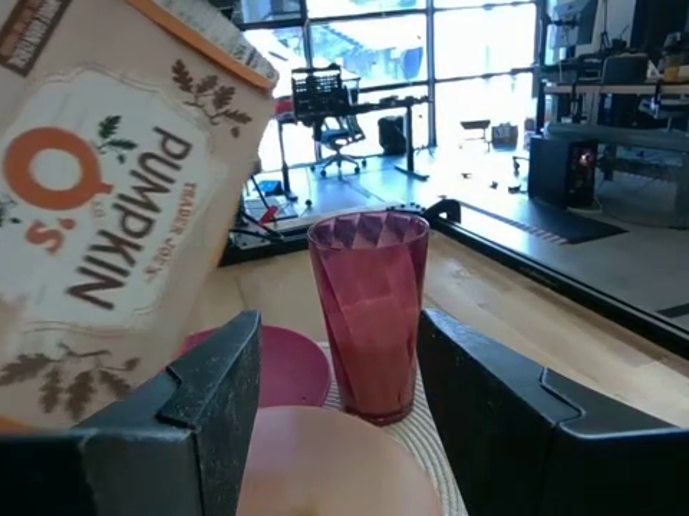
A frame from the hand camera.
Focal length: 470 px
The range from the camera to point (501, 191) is 4.08 m.
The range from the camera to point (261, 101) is 0.26 m.
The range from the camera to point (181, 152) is 0.23 m.
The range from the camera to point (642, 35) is 3.47 m.
